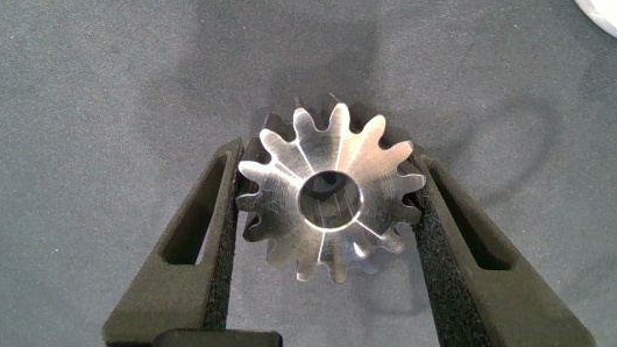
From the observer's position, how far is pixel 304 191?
0.11 m

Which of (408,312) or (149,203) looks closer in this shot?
(149,203)

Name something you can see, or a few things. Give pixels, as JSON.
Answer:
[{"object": "larger gear", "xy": [324, 193]}]

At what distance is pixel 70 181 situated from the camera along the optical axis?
14.3cm

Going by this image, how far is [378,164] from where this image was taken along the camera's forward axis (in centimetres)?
10.2

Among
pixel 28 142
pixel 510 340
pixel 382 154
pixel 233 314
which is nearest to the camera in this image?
pixel 510 340

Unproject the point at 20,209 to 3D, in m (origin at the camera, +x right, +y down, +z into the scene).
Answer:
(-0.116, 0.014, 0.146)

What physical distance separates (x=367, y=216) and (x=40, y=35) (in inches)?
4.80

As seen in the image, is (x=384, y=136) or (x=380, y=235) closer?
(x=380, y=235)

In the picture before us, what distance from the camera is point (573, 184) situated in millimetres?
165

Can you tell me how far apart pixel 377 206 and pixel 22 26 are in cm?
12.9

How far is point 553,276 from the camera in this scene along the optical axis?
187 mm

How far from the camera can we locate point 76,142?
0.14 meters

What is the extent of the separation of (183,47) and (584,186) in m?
0.17

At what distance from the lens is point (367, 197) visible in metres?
0.10

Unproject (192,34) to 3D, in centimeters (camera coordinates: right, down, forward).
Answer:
(-3.9, -4.7, 12.5)

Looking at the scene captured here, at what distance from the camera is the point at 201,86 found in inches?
5.21

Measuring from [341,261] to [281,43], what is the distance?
75 mm
